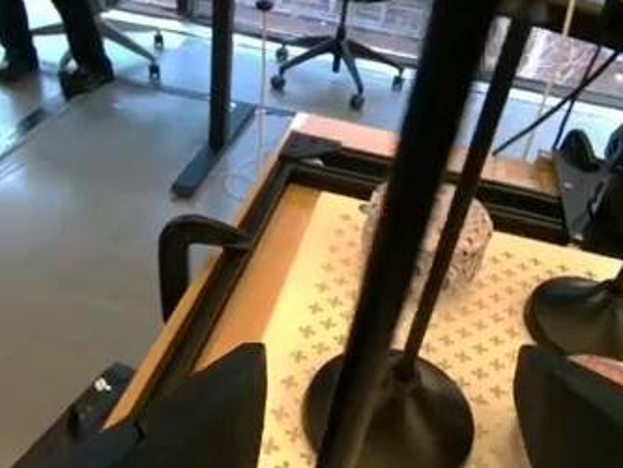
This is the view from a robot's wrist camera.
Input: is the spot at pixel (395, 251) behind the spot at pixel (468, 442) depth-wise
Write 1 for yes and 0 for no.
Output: 0
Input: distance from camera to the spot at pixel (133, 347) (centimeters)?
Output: It's 162 cm away.
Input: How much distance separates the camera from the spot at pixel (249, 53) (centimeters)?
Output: It's 334 cm away.
